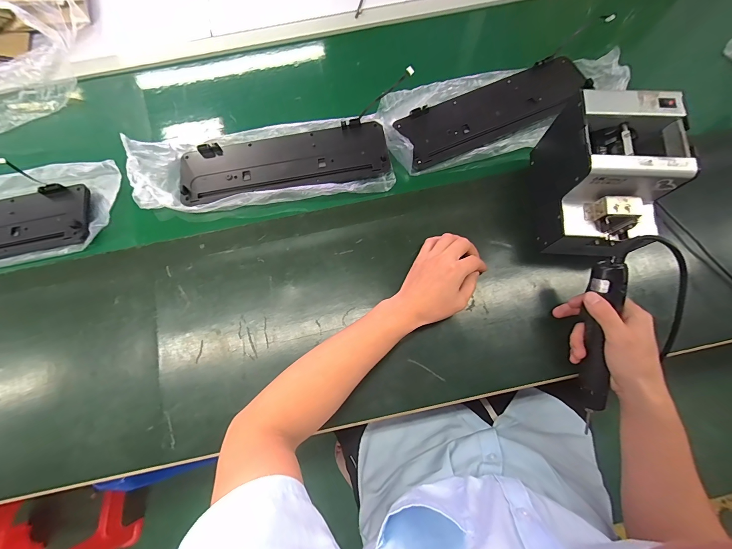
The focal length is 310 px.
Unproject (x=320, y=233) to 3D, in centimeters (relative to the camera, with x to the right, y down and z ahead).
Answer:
(-7.6, -6.7, 51.5)

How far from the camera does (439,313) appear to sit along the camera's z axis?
16.94 inches

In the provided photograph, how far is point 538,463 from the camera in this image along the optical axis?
455mm

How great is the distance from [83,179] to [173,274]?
0.25 m

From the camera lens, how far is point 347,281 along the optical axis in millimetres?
496

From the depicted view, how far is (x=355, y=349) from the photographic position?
1.337 ft

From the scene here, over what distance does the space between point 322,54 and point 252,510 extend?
2.413ft

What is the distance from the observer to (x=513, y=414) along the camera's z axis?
55.8 cm

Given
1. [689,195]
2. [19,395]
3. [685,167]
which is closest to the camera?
[685,167]

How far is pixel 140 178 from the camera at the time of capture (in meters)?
0.51

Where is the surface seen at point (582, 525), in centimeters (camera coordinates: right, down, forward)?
(23.3, 27.0, 33.6)

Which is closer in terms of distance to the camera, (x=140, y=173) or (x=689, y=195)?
(x=140, y=173)

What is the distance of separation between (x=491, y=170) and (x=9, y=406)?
2.755 feet

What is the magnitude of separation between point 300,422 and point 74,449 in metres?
0.34

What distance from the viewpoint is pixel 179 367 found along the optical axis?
0.47m

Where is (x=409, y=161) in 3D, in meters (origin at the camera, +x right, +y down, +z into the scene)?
(0.074, -0.192, 0.530)

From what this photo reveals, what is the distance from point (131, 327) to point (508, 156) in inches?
26.96

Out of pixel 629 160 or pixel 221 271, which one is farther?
pixel 221 271

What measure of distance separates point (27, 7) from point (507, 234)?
2.847ft

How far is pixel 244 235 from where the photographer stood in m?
0.52

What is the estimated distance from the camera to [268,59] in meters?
0.63

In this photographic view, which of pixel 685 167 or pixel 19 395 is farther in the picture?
pixel 19 395

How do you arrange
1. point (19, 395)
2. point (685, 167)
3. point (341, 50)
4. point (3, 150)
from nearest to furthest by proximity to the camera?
1. point (685, 167)
2. point (19, 395)
3. point (341, 50)
4. point (3, 150)
